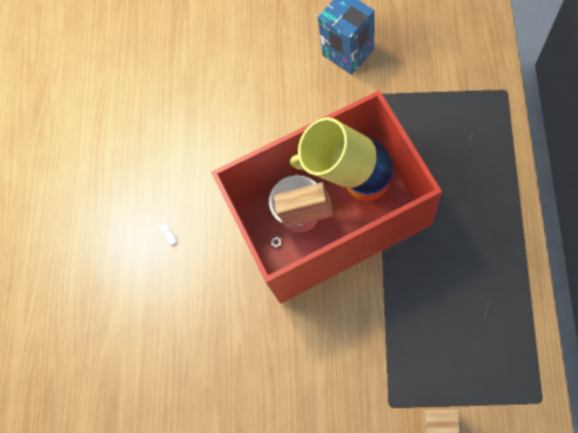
[request] Range to the block at (x=303, y=205)? Round it.
[reply] 41 inches
[request] Could you tell me how far apart the spot at pixel (x=135, y=127) and the mug at (x=328, y=150) really are? Round it.
[reply] 16 inches
[request] Give me the direct distance from the box at (x=347, y=32) to the cube at (x=441, y=427). Round it.
[reply] 27 inches
[request] please estimate depth for the box at (x=347, y=32)
Round it.
[reply] 46 inches
[request] Taking 64 inches as the threshold, is the cube at (x=441, y=427) beyond it from the camera? (Y/N)
[reply] N
[request] Checking: how far is the mug at (x=328, y=150) from my camera right now? Round it.
[reply] 43 inches
[request] In this picture, how far from the camera is the spot at pixel (x=135, y=127)? Round it.
[reply] 51 inches
[request] distance camera the spot at pixel (x=275, y=164)
Round it.
[reply] 44 inches
